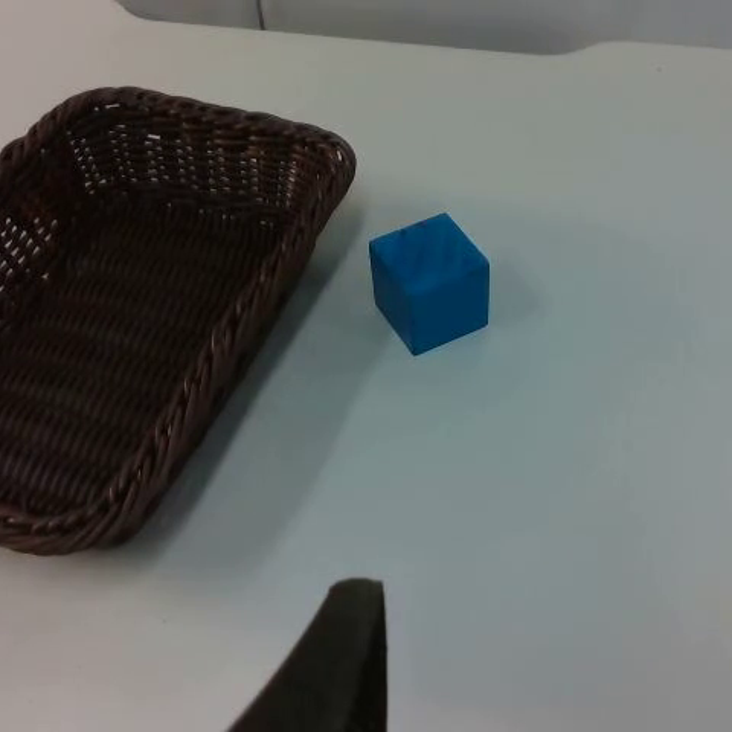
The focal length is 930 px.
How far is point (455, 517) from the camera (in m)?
0.44
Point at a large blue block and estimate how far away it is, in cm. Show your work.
Position in the image: (429, 267)
Edge pixels: (408, 226), (455, 337)
Apparent size = √((455 - 408)² + (337 - 226)²) = 121 px
Real size ≈ 6.5 cm
Distance = focal length × real size / apparent size = 930 × 6.5 / 121 = 50.0 cm
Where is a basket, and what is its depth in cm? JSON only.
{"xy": [124, 258], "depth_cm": 55.0}
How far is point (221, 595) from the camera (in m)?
0.42
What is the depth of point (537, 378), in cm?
49.8
